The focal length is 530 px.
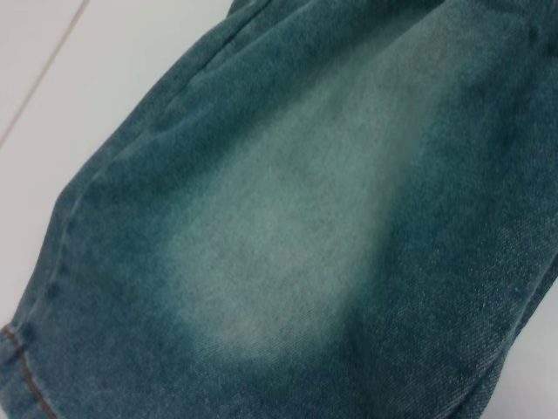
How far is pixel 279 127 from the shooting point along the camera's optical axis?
25.4 centimetres

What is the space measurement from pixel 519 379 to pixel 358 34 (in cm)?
16.2

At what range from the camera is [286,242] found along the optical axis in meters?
0.24

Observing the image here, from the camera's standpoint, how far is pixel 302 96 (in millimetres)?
253

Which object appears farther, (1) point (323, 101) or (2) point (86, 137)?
(2) point (86, 137)

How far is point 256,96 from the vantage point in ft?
0.83

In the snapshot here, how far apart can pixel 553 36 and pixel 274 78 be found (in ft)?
0.40

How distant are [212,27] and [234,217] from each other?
0.381 feet

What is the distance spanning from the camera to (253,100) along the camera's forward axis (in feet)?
0.84

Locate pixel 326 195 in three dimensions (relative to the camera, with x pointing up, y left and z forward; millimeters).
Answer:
(8, -24, 237)

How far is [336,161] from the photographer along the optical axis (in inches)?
9.46

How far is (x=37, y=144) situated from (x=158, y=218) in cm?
10.7

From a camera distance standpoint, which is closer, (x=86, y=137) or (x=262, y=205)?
(x=262, y=205)

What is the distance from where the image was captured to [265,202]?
9.64 inches

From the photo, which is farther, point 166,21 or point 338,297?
point 166,21

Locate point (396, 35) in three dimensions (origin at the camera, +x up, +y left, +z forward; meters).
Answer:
(0.082, -0.057, 0.248)

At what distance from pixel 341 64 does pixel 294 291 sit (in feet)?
0.36

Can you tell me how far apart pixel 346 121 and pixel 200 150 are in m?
0.07

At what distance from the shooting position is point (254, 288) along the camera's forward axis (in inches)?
9.18

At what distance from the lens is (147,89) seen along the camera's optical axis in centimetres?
29.8

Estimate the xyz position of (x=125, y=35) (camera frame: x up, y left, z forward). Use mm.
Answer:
(104, 87, 316)
